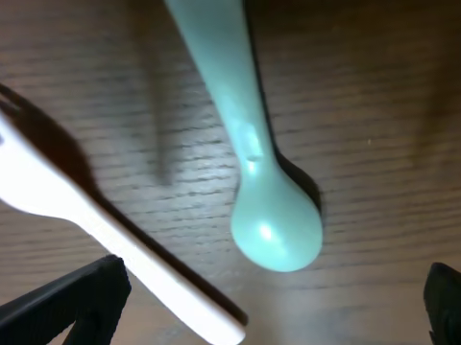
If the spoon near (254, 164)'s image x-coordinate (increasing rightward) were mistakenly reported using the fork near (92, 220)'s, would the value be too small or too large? Too small
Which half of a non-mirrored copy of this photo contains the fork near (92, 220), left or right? Left
